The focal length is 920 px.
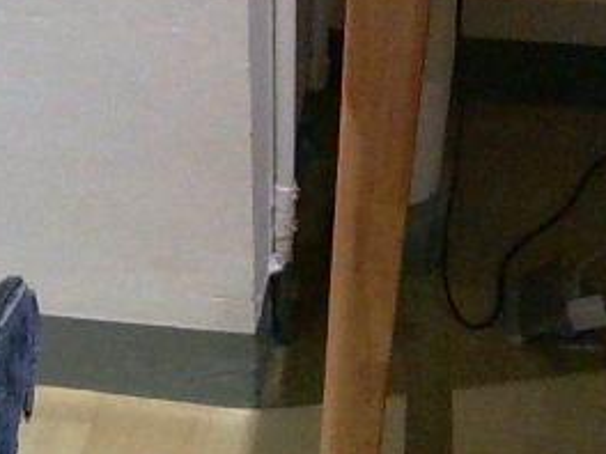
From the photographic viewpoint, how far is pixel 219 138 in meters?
0.82

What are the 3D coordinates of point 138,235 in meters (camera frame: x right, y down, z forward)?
(-0.159, 0.006, 0.898)

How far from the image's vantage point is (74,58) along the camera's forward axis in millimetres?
779

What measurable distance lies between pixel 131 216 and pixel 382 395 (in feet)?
1.26

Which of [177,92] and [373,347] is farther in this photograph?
[177,92]

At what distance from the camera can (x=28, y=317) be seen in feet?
0.33

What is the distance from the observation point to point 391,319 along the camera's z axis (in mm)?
541

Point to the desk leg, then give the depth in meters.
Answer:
(366,209), 0.483 meters

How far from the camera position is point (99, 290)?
0.95 metres

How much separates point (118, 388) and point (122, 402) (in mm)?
20

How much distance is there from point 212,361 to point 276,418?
0.330ft

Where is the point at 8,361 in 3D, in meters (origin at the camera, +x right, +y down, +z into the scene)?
(-0.030, 0.013, 0.094)

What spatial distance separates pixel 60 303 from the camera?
96.2 cm

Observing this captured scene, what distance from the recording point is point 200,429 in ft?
3.35

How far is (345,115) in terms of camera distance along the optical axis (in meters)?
0.46

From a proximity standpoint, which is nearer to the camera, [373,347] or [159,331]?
[373,347]

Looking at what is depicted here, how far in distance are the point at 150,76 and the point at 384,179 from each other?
0.38 m

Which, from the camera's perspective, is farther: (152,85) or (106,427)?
(106,427)
